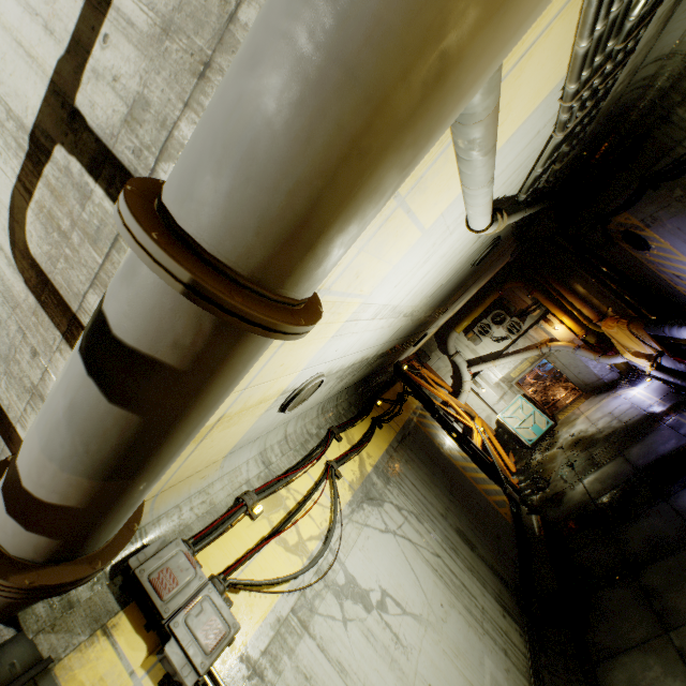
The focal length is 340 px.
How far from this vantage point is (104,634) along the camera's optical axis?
9.75 ft

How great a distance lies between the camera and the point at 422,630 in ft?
17.4

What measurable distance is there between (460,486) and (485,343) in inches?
381

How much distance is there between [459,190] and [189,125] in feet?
8.15

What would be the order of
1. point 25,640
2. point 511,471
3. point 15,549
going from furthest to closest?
point 511,471, point 25,640, point 15,549

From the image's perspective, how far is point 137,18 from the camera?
1571mm

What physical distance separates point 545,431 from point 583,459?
4.08 meters

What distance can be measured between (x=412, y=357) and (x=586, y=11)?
16.1 metres

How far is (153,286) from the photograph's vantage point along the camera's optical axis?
87 centimetres

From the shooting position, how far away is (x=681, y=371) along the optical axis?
12.1 m

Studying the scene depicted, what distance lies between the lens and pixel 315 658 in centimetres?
397

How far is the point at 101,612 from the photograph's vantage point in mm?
3057

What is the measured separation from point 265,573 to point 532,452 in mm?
15233

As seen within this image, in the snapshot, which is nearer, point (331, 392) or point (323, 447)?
point (323, 447)

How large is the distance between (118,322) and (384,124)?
0.83m

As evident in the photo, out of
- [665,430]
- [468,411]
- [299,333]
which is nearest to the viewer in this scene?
[299,333]

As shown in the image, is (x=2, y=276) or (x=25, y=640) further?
(x=25, y=640)

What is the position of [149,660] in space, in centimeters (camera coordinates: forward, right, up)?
(304, -171, -282)

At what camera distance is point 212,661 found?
10.4ft

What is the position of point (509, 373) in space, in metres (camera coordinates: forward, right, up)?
(17.42, 8.47, -1.55)

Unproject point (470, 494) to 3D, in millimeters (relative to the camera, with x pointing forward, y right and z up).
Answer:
(10125, 3749, -4477)

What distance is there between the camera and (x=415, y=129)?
0.77m

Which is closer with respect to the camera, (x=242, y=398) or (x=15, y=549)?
(x=15, y=549)
